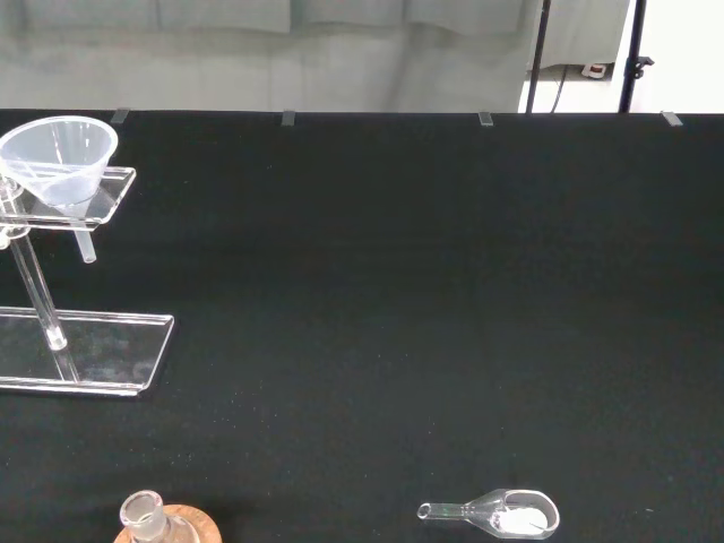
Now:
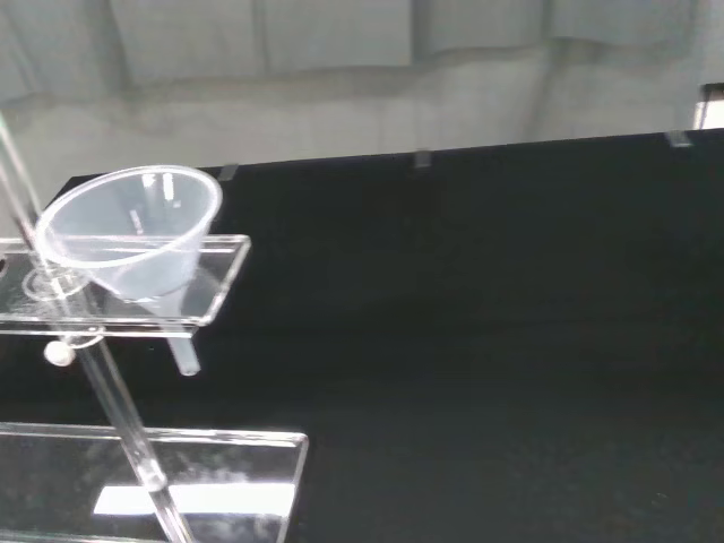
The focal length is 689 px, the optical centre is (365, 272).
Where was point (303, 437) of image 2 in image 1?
[170, 318]
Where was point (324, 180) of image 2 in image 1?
[203, 129]
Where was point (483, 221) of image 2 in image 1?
[327, 172]
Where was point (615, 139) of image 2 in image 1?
[439, 115]
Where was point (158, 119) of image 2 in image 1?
[55, 58]
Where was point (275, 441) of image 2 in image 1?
[150, 321]
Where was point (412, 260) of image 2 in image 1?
[268, 199]
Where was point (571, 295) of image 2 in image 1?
[380, 231]
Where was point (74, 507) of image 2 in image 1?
out of view
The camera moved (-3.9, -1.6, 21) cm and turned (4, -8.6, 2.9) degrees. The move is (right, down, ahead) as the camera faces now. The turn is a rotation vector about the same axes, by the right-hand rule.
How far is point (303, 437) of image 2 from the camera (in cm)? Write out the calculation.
Same point in image 1: (170, 318)
Lens distortion: small
Corrected for the turn = (170, 318) rotated by (-4, 8.6, -2.9) degrees = (281, 372)
Shift in y = 372 - 437 = -65 px
Pixels from centre = 372 - 272 = 100 px
Depth = (focal length · move down - pixels from centre · move ahead) / shift = (689 · (-1.6) - 100 · 21) / (-65) = (-1102.4 - 2100) / (-65) = -3202.4 / (-65) = 49.3 cm
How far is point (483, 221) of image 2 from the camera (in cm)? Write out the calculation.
Same point in image 1: (327, 172)
Lens distortion: small
Corrected for the turn = (327, 172) rotated by (-4, 8.6, -2.9) degrees = (427, 220)
Shift in x = 427 - 483 = -56 px
Pixels from centre = 427 - 365 = 62 px
Depth = (focal length · move right - pixels from centre · move ahead) / shift = (689 · (-3.9) - 62 · 21) / (-56) = (-2687.1 - 1302) / (-56) = -3989.1 / (-56) = 71.2 cm
